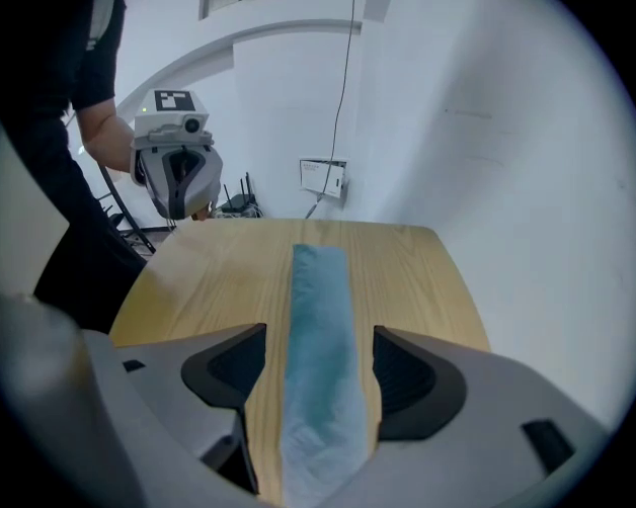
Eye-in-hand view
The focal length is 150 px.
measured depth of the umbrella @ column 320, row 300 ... 0.20m
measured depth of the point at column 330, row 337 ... 0.17m
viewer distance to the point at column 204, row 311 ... 0.18m
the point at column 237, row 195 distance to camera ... 1.11m
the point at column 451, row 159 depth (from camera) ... 0.22m
